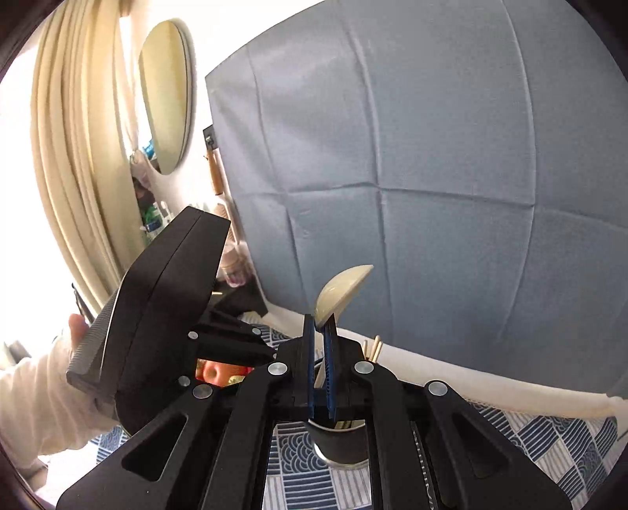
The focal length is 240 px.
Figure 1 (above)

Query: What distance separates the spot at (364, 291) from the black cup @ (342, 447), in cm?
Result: Estimated: 26.7 centimetres.
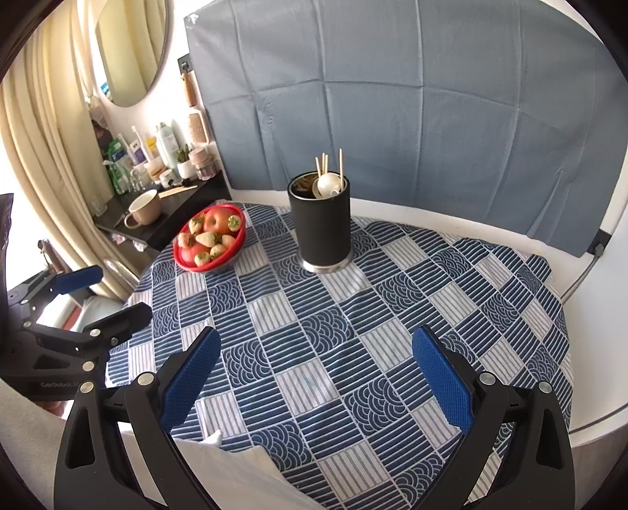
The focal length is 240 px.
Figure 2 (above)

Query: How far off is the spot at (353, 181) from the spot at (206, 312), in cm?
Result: It comes to 46.0 centimetres.
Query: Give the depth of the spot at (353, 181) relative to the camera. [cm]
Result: 58.5 centimetres from the camera.
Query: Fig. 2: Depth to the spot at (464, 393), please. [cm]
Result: It's about 6.3 centimetres away.
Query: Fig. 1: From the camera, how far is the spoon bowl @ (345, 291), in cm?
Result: I'd estimate 12.8 centimetres.
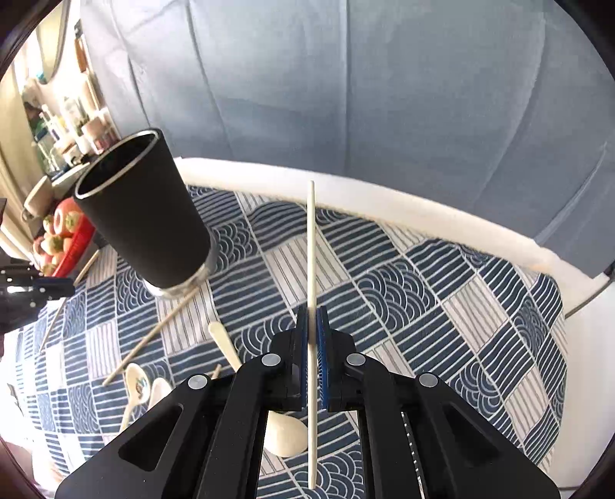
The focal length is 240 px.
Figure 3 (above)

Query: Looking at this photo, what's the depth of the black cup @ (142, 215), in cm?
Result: Its depth is about 16.4 centimetres.
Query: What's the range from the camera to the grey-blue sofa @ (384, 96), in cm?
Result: That's 21.0 centimetres.
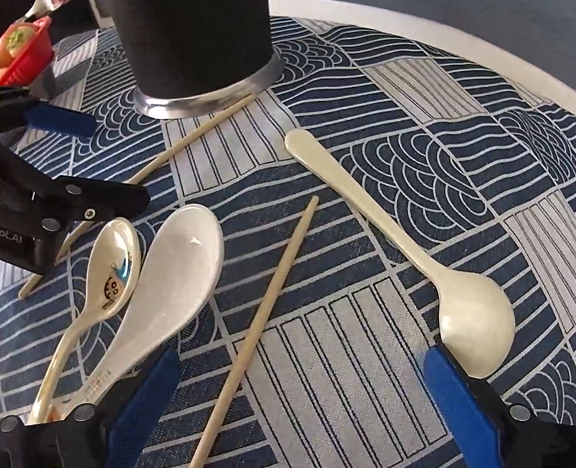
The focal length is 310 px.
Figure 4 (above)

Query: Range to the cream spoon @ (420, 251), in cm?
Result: Approximately 12.8 centimetres.
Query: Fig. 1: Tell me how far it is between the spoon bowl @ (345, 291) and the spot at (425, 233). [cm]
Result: About 21.7 centimetres, straight-line.
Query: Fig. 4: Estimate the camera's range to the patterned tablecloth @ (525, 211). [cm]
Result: Roughly 14.2 centimetres from the viewpoint.
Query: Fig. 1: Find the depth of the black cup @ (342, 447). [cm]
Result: Around 20.9 centimetres.
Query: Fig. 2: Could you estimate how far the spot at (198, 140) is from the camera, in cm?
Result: That's 63.0 centimetres.
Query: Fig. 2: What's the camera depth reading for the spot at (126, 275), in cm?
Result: I'd estimate 65.1 centimetres.
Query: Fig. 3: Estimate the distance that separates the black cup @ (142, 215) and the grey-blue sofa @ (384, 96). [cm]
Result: The distance is about 27.2 centimetres.
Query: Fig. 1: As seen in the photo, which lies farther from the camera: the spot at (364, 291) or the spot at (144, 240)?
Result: The spot at (144, 240) is further.
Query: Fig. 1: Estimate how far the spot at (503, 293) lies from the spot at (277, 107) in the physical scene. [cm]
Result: Roughly 44.4 centimetres.
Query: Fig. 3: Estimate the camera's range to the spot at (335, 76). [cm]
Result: 21.0 centimetres.
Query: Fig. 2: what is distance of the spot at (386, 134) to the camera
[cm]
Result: The depth is 45.5 centimetres.
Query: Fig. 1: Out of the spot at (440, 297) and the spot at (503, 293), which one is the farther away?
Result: The spot at (440, 297) sits farther back.
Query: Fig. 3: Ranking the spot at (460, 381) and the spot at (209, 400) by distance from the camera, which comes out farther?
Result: The spot at (460, 381) is the more distant one.
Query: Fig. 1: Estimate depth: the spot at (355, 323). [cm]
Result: Close to 48.3 centimetres.
